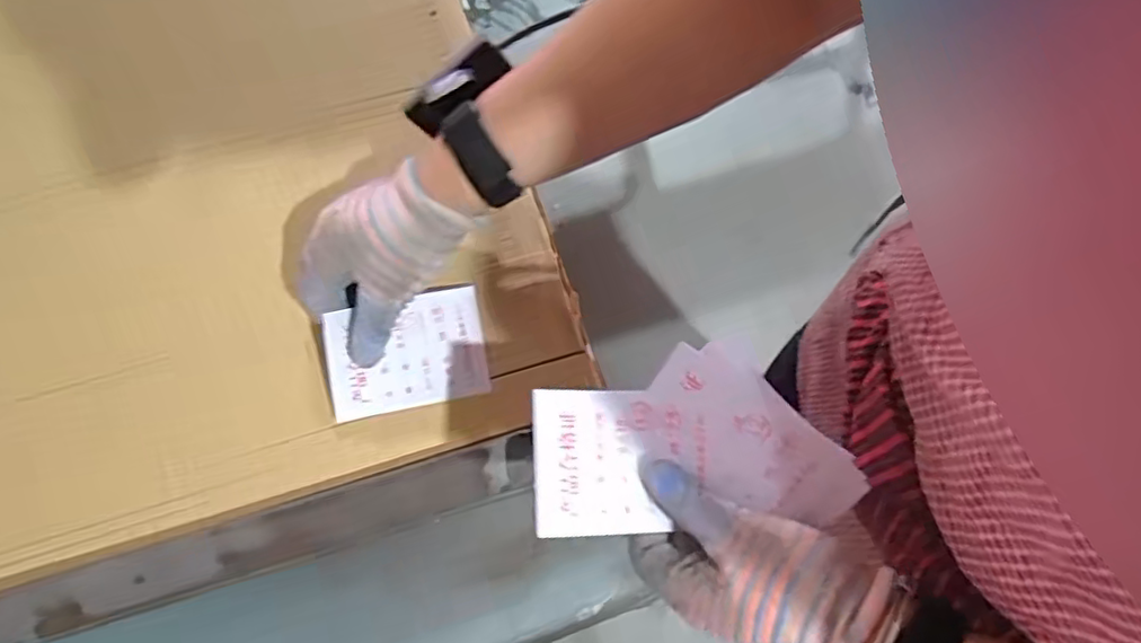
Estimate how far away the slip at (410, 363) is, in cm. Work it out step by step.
Edges: (325, 368), (483, 335)
Actual size ≈ 10.9 cm
Apparent size = √((483 - 325)² + (368 - 335)²) = 161 px
Focal length ≈ 680 px
Depth = focal length · actual size / apparent size = 680 · 10.9 / 161 = 46.0 cm
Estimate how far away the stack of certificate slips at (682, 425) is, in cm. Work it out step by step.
Edges: (534, 492), (865, 477)
Actual size ≈ 18.1 cm
Apparent size = √((865 - 534)² + (492 - 477)²) = 331 px
Depth = focal length · actual size / apparent size = 680 · 18.1 / 331 = 37.2 cm
